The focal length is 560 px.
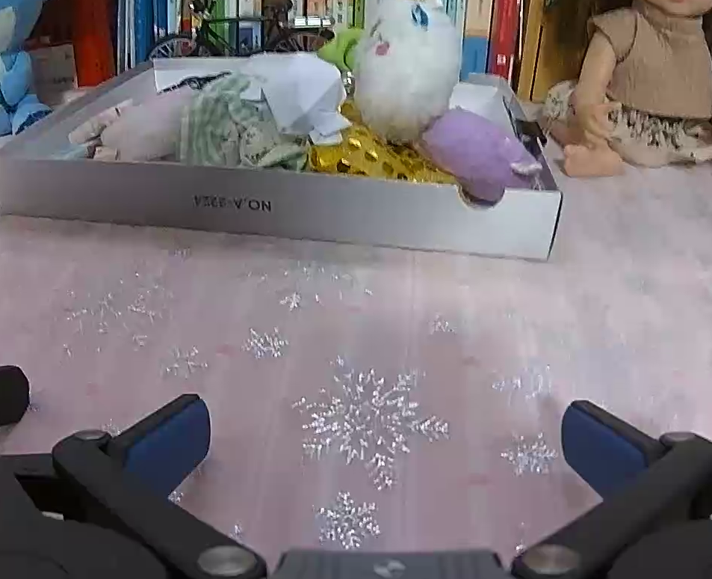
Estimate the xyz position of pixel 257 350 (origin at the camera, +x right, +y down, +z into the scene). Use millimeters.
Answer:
(-35, 22, 195)

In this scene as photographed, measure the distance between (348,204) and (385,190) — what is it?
18mm

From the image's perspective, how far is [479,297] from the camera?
225 mm

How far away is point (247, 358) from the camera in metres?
0.193

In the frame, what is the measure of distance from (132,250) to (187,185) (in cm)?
3.9

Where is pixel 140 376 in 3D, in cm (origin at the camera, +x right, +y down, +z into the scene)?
(-7.5, 3.1, 18.3)

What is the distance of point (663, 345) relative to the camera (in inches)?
8.00

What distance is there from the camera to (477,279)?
23.3 centimetres

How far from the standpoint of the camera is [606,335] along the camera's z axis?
0.208 m

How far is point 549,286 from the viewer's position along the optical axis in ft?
0.763

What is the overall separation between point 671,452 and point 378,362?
12.2 cm

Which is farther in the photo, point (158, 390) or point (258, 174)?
point (258, 174)

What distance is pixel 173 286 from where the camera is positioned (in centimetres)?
22.3

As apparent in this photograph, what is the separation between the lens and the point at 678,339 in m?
0.207

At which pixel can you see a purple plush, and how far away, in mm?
[477, 155], 253 mm

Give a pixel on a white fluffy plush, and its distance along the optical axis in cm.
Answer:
(406,69), 23.5 cm

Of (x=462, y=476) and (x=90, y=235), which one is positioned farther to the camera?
(x=90, y=235)

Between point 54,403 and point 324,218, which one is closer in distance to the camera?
point 54,403

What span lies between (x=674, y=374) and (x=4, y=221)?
0.334 metres

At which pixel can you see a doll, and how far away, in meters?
(660, 43), 0.338 meters

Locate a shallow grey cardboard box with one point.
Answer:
(279,208)
